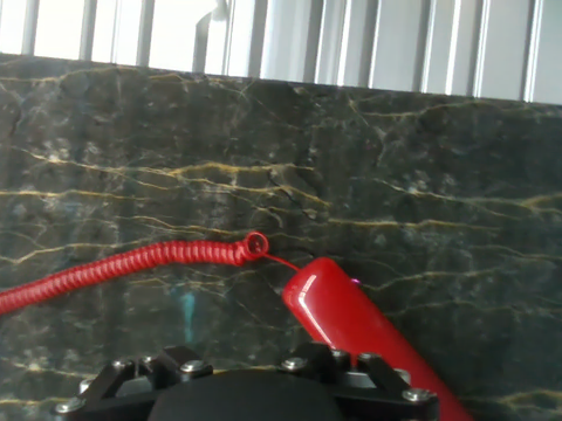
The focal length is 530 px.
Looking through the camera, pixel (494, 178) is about 399 mm away.
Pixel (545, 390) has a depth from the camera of 405 mm.
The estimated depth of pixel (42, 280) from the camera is 356 mm.
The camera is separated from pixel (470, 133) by 396 mm.
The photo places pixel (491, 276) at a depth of 400 mm.
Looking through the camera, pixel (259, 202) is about 381 mm away.
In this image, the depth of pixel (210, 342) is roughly 379 mm.
